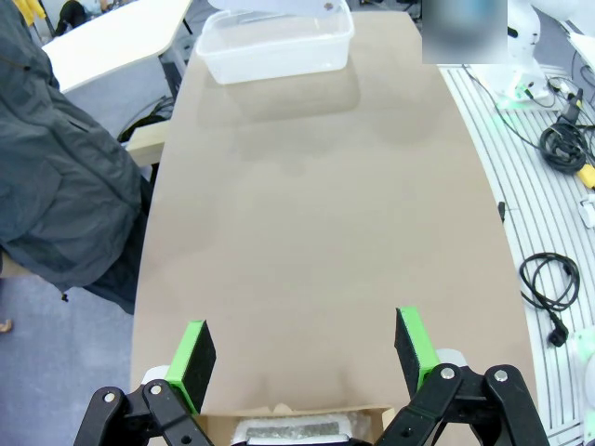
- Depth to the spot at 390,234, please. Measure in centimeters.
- roughly 49.6cm
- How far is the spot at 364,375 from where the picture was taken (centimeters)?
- roughly 41.0cm
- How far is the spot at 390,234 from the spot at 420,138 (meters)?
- roughly 0.204m
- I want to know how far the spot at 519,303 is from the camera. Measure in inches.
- roughly 16.5in
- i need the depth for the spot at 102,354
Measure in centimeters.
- roughly 139.1cm
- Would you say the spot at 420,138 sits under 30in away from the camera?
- yes
